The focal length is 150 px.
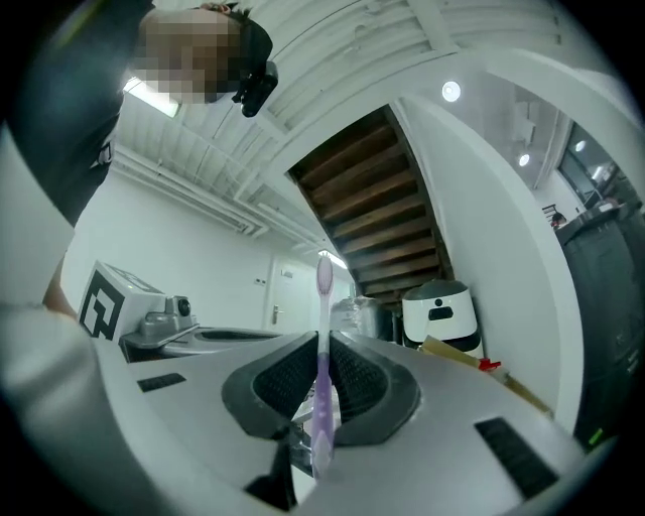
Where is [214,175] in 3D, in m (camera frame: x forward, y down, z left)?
(1.694, -1.128, 1.493)

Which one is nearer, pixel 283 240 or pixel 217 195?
pixel 217 195

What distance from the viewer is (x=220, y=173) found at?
1.685m

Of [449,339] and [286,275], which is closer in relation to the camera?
[449,339]

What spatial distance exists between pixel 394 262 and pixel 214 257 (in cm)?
254.0

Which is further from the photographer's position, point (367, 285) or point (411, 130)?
point (367, 285)

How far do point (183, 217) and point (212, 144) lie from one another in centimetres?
114.4

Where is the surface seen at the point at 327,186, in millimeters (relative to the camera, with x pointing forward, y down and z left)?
(1669, -818, -47)

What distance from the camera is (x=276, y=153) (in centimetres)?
132.7

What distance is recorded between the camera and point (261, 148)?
146.3cm

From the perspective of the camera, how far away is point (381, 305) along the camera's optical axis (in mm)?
1374

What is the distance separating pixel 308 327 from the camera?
9.729 feet

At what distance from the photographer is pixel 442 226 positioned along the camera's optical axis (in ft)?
5.167

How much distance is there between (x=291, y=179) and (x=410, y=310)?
1773mm

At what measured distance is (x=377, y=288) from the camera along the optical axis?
222.2 cm

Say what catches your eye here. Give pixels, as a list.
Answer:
- purple brush (323, 302)

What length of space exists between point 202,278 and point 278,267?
1.331 metres

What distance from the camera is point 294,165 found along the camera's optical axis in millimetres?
1695
